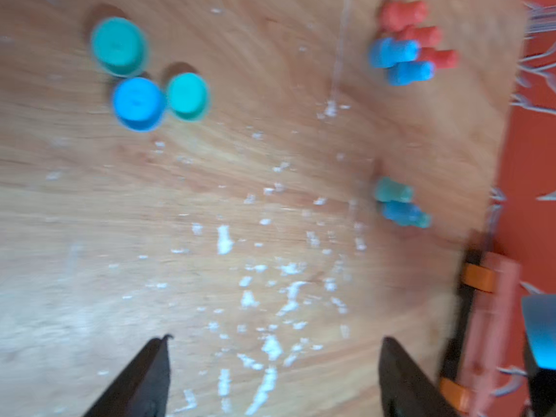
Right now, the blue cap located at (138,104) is 5.3 in from the gripper tips.
